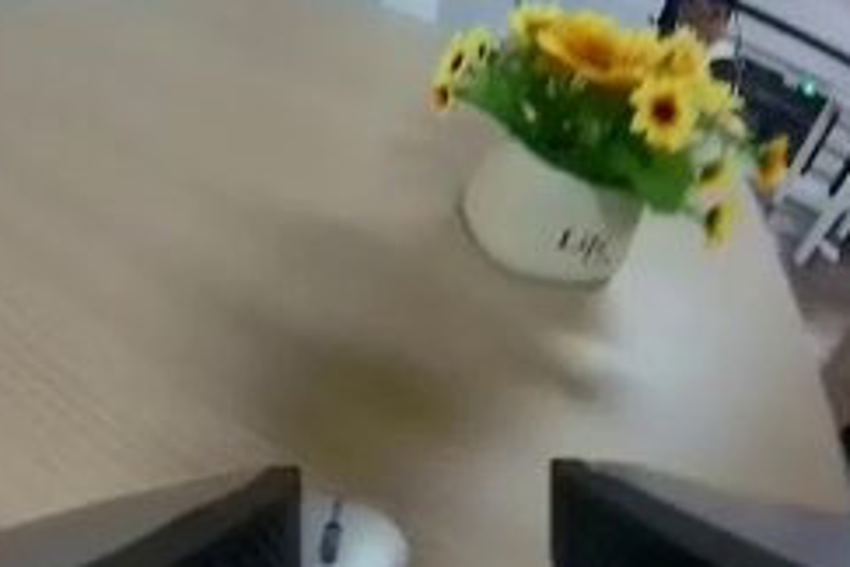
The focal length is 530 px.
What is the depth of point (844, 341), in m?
2.067
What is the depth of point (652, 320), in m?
0.350
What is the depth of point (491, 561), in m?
0.193
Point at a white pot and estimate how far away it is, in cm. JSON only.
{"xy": [540, 222], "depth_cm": 33.5}
